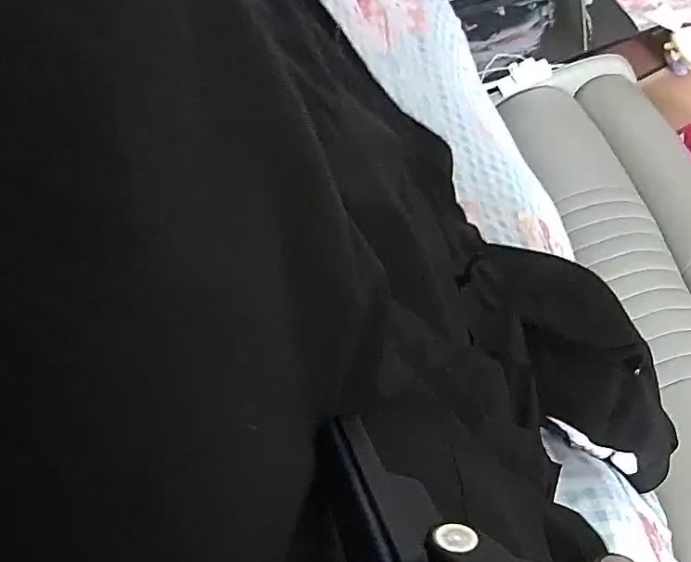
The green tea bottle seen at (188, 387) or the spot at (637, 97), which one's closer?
not in this picture

